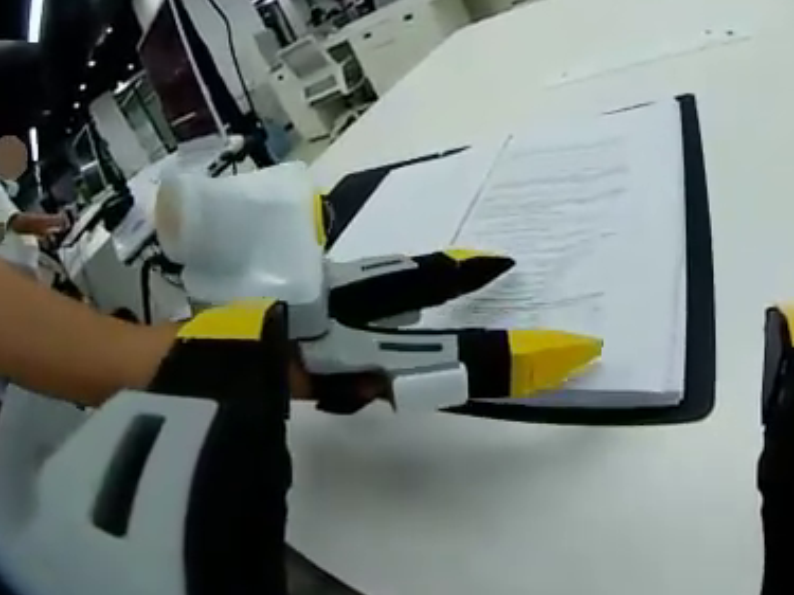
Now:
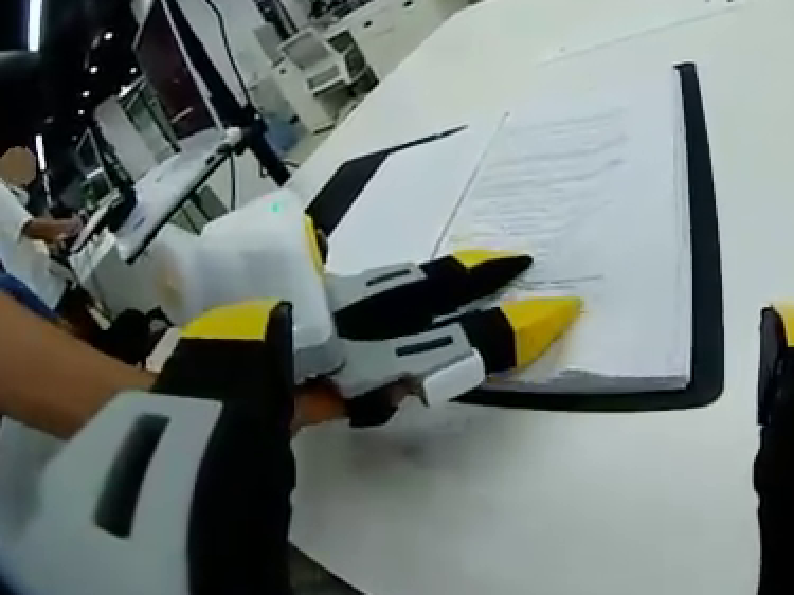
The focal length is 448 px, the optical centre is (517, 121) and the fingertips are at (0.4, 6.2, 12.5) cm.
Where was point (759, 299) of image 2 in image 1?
[761, 303]
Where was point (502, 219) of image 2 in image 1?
[504, 238]
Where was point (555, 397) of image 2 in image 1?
[552, 410]
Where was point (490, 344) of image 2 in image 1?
[486, 362]
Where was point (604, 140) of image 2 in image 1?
[605, 167]
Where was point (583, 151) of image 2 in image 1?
[584, 176]
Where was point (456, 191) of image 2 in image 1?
[459, 211]
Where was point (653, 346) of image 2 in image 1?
[649, 366]
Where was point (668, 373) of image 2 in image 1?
[662, 389]
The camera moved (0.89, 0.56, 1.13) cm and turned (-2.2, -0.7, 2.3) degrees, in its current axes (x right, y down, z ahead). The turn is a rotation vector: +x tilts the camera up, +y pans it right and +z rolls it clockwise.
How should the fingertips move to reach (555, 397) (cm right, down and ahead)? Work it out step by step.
Match in image 1: (552, 410)
Lens distortion: too large to triangulate
Estimated depth ≈ 19.1 cm
Right of the camera ≈ 1.9 cm
Down from the camera ≈ 13.6 cm
Offset = (right, down, depth) − fingertips = (1.9, 13.6, 19.1) − (0.4, 6.2, 12.5) = (1.5, 7.4, 6.6) cm
Between the fingers? no
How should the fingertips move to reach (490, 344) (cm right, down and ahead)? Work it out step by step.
Match in image 1: (486, 362)
Lens distortion: too large to triangulate
Estimated depth ≈ 18.8 cm
Right of the camera ≈ -1.2 cm
Down from the camera ≈ 10.2 cm
Offset = (right, down, depth) − fingertips = (-1.2, 10.2, 18.8) − (0.4, 6.2, 12.5) = (-1.6, 4.0, 6.3) cm
Between the fingers? no
